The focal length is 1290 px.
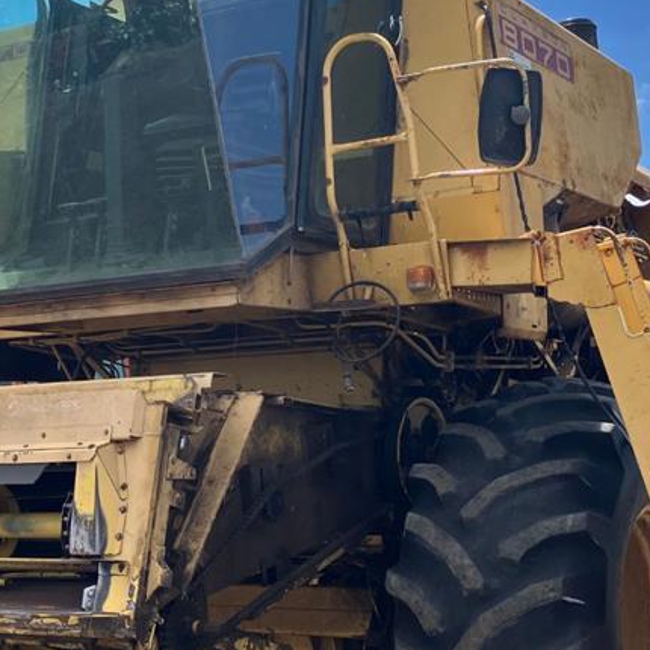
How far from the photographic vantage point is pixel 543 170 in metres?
5.72

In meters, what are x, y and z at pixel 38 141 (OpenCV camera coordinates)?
(-1.04, -0.67, 4.66)

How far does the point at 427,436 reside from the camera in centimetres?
496

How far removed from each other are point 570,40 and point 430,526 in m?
3.32

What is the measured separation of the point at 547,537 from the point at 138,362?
2199 millimetres

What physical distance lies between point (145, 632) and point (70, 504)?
44 centimetres

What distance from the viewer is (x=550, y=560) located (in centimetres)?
388

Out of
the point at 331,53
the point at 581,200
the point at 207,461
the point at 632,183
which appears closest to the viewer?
the point at 207,461

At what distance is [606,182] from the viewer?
6.60 m

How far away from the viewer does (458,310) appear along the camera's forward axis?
4.96 meters

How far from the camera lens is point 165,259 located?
444 cm

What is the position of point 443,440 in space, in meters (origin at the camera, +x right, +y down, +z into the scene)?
(0.39, 0.38, 4.29)

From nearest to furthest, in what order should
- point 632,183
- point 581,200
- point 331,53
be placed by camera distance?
point 331,53 → point 581,200 → point 632,183

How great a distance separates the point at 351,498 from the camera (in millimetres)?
4530

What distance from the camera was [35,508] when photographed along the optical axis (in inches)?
171

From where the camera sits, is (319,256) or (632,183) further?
(632,183)

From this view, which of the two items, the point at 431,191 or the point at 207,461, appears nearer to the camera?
the point at 207,461

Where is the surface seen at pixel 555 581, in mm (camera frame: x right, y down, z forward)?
(678, 753, 3811)

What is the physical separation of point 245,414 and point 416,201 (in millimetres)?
1332

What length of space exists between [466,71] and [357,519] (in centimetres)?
194

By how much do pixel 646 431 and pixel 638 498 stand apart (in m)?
0.40

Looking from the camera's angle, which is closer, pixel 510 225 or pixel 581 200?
pixel 510 225

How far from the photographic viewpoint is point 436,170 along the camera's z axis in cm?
531
